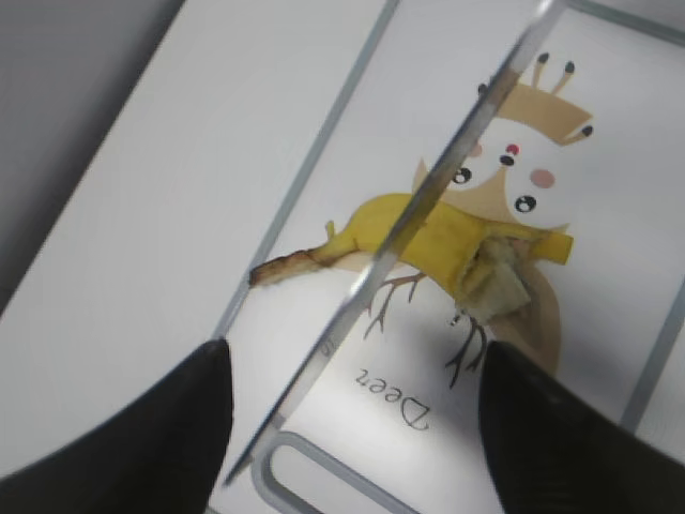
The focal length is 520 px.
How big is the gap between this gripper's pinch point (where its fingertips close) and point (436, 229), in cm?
16.7

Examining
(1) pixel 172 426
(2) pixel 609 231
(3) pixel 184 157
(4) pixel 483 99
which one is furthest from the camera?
(3) pixel 184 157

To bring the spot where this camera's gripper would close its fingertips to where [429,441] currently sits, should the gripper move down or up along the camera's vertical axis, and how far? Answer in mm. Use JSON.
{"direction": "down", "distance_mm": 76}

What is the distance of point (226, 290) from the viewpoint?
1.070 feet

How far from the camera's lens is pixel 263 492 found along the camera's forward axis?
0.298 meters

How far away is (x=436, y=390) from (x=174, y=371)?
0.695ft

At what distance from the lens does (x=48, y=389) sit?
1.117ft

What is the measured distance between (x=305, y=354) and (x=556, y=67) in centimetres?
22.0

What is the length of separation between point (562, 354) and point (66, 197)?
0.334m

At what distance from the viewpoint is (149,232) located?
0.343 m

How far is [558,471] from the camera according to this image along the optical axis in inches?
3.17

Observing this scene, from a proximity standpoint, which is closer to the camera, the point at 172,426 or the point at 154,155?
the point at 172,426

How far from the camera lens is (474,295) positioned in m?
0.278

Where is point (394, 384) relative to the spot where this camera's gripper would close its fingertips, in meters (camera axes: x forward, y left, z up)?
(0.173, -0.025, -0.048)

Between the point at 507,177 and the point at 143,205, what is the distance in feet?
0.756

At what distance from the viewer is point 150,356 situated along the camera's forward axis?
330 millimetres

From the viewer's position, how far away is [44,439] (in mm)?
336

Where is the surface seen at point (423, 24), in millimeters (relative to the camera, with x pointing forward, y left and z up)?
(324, -47, 132)

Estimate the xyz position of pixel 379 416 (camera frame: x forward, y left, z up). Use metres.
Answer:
(0.292, -0.019, -0.098)

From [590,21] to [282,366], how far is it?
0.268 meters

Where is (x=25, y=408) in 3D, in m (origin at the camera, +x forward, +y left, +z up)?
(0.342, 0.207, -0.109)

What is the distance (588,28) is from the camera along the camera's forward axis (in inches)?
12.03

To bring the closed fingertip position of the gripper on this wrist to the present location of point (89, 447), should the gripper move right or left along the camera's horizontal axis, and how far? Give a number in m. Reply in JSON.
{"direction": "left", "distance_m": 0.039}

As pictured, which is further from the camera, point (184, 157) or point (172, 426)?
point (184, 157)

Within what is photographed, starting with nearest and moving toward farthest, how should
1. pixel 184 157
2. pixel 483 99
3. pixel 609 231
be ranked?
pixel 609 231
pixel 483 99
pixel 184 157

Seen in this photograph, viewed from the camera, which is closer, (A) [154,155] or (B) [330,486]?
(B) [330,486]

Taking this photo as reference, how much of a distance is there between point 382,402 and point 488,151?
0.154m
